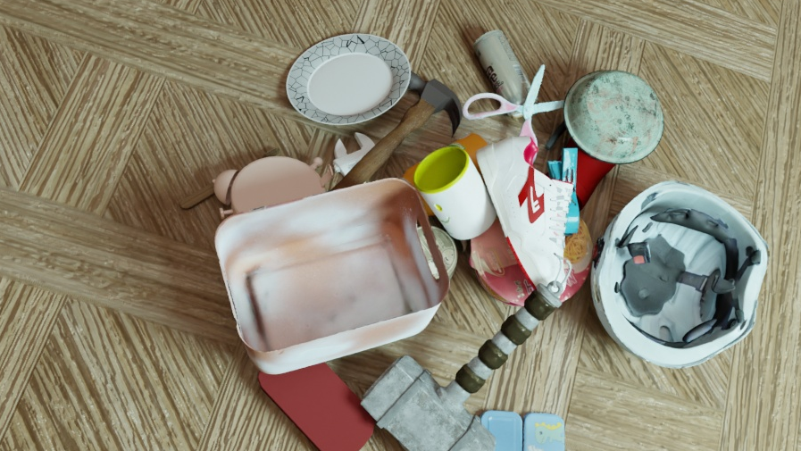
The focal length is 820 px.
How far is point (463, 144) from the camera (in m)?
1.173
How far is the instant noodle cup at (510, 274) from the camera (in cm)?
119.7
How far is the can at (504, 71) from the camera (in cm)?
130.1
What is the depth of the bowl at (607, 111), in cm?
122.3
